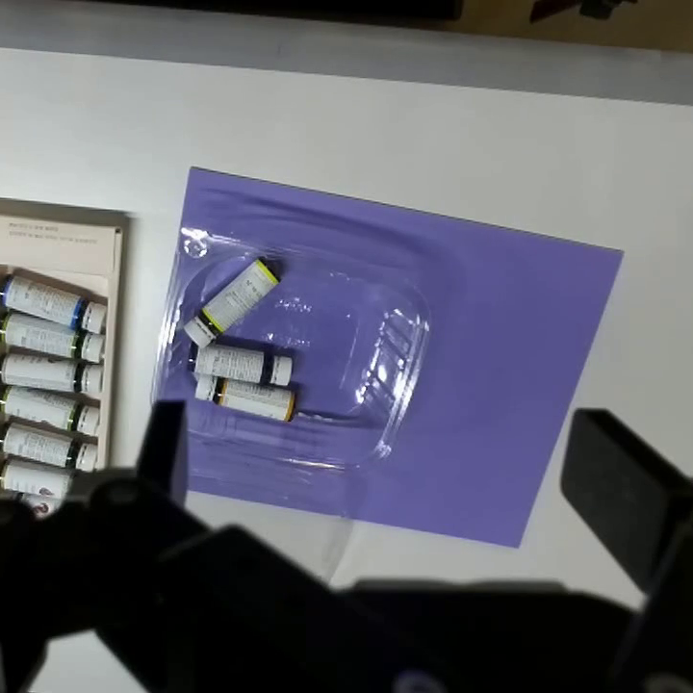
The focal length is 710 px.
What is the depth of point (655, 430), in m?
0.583
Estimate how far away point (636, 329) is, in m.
0.554
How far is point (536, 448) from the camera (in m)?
0.585
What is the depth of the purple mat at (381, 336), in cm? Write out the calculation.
Physical size ≈ 25.9 cm
Edge pixels: (346, 516), (406, 209)
Apparent size = √((406 − 346)² + (516 − 209)²) = 313 px
Distance from the camera = focal length × physical size / apparent size = 710 × 25.9 / 313 = 58.8 cm
